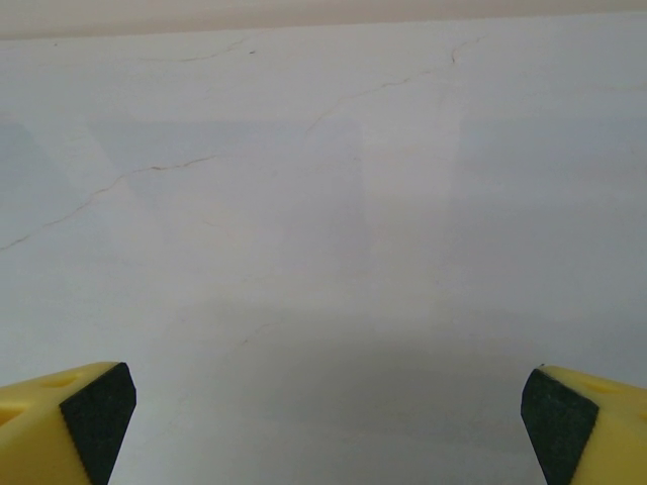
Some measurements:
Judging by eye, the spot at pixel (120, 138) is 318 mm from the camera.
The distance from the camera to the spot at pixel (320, 277) comes out to 207 mm.
Going straight from the spot at pixel (173, 213) to the spot at pixel (353, 60) covers 212 mm.
Between the spot at pixel (295, 88) and the spot at pixel (564, 349), the lens is nearest to the spot at pixel (564, 349).
Seen from the camera, the spot at pixel (353, 60) lies at a depth of 350 mm.
The spot at pixel (569, 146) has a depth from the camera of 246 mm.
The distance between the lens and the spot at pixel (173, 213) is 253 mm.
The 3D distance between the spot at pixel (564, 349) and the spot at pixel (320, 277) comes to 114 mm.
